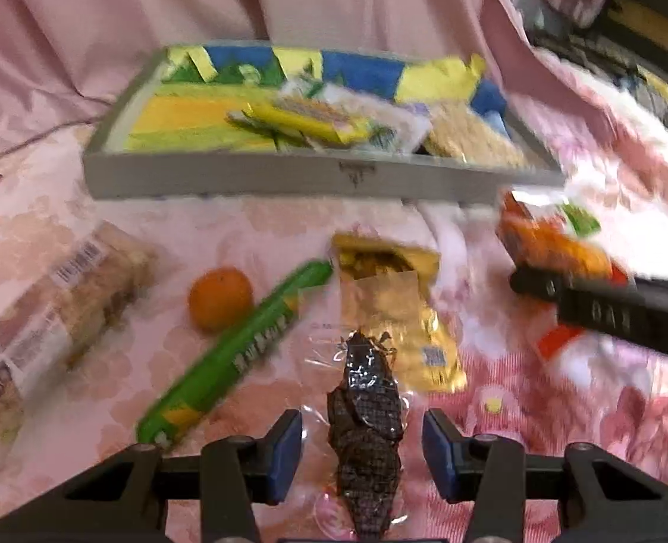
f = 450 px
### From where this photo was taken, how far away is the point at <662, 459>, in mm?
192 mm

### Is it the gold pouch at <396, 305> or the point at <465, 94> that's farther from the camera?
the point at <465, 94>

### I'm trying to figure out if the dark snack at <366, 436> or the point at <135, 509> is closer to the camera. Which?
the point at <135, 509>

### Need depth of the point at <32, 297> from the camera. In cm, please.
17.2 cm

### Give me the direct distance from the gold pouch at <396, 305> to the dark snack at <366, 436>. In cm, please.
10.5 cm

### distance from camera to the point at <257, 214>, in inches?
10.9 in

